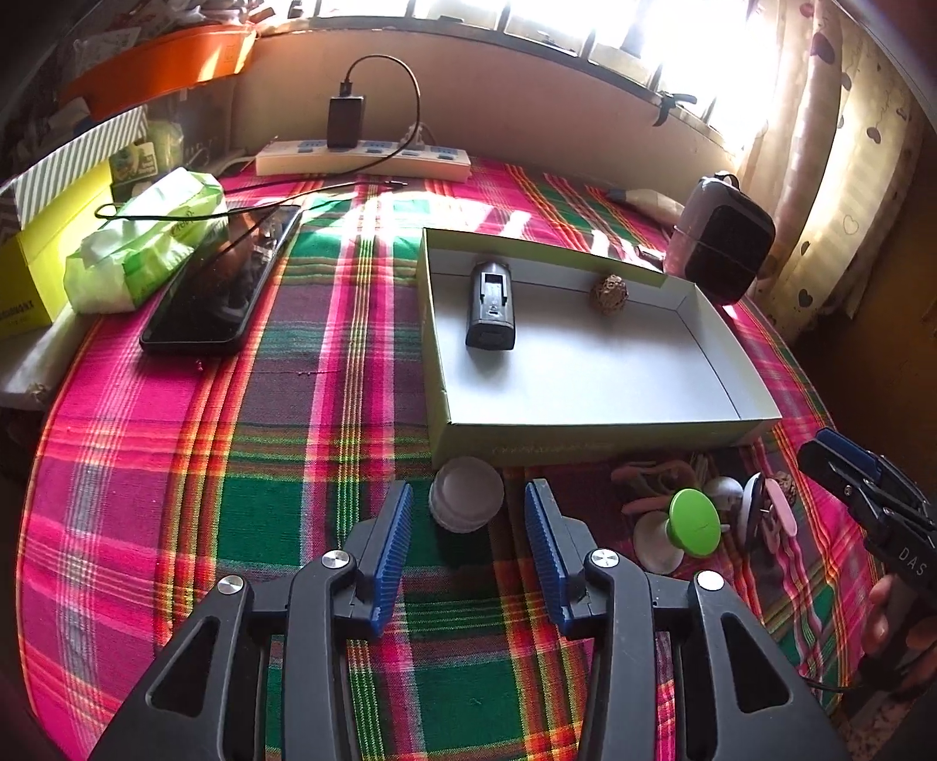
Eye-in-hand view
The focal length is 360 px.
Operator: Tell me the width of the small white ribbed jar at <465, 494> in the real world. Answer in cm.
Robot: about 2.7cm
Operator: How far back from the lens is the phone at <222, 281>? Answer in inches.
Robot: about 7.1in
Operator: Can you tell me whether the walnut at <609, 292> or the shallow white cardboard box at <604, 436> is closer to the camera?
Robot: the shallow white cardboard box
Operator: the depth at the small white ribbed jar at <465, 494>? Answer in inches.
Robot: about 5.1in
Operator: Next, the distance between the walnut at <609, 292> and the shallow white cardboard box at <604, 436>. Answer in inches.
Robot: about 5.1in
